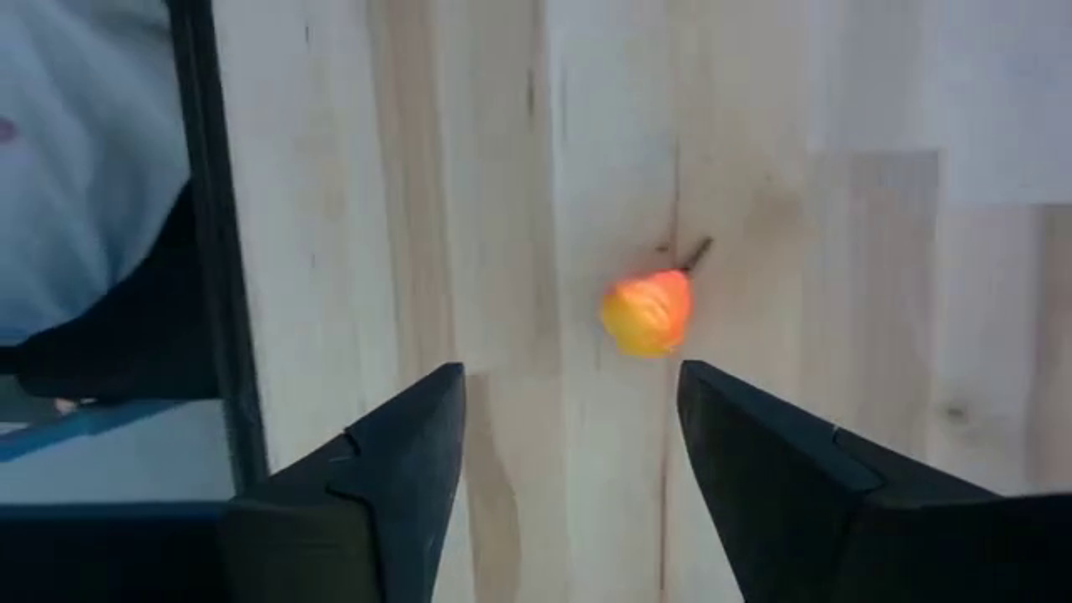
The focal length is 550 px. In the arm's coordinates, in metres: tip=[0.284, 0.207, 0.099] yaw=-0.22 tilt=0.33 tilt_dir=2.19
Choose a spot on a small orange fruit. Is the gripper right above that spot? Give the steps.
Small orange fruit: pixel (647, 314)
Going straight down, the gripper lands at: (617, 324)
Error right in the picture ≈ 0.009 m
Error up in the picture ≈ 0.004 m
Picture right, in the arm's axes = (cos(yaw), sin(yaw)) = (cos(-0.22), sin(-0.22)) = (0.976, -0.218)
Picture up, in the arm's axes = (-sin(yaw), cos(yaw)) = (0.218, 0.976)
Move = error right · picture right + error up · picture up = 0.009 · (0.976, -0.218) + 0.004 · (0.218, 0.976) = (0.010, 0.002) m
New position = tip + move = (0.284, 0.207) + (0.010, 0.002) = (0.294, 0.209) m
Distance to move = √(0.010² + 0.002²) = 0.010 m
Lined up (within 0.02 m)? 0.010 < 0.02, so yes
